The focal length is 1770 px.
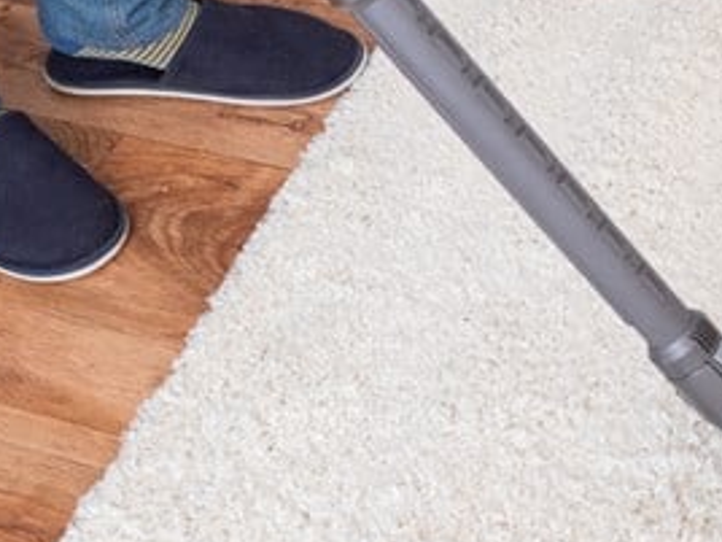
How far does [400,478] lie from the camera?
1.15m

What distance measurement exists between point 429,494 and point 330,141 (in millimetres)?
344

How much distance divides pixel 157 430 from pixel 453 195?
28cm

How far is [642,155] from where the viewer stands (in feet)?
4.31

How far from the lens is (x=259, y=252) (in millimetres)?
1304

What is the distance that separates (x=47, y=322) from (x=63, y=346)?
29 millimetres

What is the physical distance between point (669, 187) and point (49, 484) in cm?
48

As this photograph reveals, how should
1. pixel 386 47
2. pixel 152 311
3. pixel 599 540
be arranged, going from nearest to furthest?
1. pixel 386 47
2. pixel 599 540
3. pixel 152 311

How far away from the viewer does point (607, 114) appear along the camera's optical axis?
1.35 m

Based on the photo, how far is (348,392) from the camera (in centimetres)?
121

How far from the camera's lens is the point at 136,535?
1.15m

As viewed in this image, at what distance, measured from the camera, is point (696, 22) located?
4.64 ft

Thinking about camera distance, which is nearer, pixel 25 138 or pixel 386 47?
pixel 386 47

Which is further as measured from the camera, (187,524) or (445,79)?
(187,524)

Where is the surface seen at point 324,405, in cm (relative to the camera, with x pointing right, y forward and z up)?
(-2, 120, -9)

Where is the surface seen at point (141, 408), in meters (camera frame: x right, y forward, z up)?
(-0.15, 1.22, -0.09)

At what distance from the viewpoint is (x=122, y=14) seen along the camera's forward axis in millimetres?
1400

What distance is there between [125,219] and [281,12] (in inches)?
8.9

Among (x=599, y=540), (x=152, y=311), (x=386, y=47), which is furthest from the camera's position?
(x=152, y=311)

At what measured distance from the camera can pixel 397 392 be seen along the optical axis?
1199mm

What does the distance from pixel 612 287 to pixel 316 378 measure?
32cm

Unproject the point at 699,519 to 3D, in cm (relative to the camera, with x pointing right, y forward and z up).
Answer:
(21, 109, -15)
